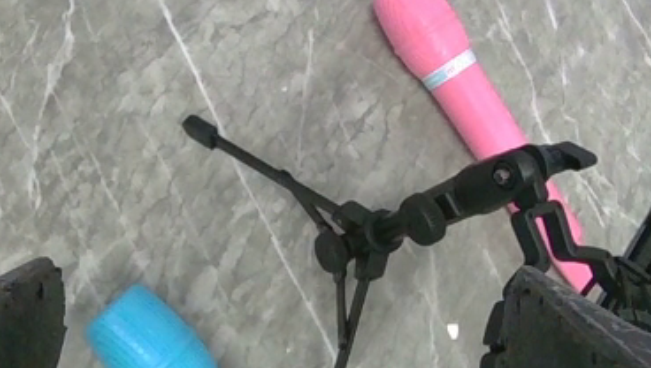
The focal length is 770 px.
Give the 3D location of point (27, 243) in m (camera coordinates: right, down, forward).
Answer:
(-0.154, 0.031, 0.392)

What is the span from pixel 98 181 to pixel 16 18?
0.101 meters

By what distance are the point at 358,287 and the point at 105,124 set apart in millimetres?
166

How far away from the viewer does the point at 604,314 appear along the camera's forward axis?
4.53 inches

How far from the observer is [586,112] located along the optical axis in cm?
56.0

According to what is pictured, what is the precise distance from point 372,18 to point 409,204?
22.7cm

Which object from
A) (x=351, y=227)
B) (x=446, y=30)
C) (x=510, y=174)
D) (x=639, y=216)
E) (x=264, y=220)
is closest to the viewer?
(x=510, y=174)

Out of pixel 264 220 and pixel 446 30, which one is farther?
pixel 446 30

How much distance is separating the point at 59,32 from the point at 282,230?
169mm

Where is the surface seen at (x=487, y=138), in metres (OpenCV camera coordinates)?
(0.103, -0.028, 0.486)

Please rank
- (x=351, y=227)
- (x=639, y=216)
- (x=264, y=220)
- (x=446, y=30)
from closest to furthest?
(x=351, y=227)
(x=264, y=220)
(x=446, y=30)
(x=639, y=216)

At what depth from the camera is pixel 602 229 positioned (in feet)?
1.769

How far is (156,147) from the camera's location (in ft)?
1.414

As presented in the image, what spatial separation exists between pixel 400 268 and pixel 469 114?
107 millimetres

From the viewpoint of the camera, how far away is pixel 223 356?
1.368ft

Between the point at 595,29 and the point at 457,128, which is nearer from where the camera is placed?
the point at 457,128

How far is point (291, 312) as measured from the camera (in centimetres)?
43.7

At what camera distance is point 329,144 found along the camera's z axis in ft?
1.553

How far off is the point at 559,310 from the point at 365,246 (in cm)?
27.9

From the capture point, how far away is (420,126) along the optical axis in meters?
0.501

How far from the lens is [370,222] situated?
39.1cm

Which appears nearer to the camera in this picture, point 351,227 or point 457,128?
point 351,227

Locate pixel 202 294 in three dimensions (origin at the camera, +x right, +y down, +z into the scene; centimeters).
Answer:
(-6.8, 6.1, 42.1)
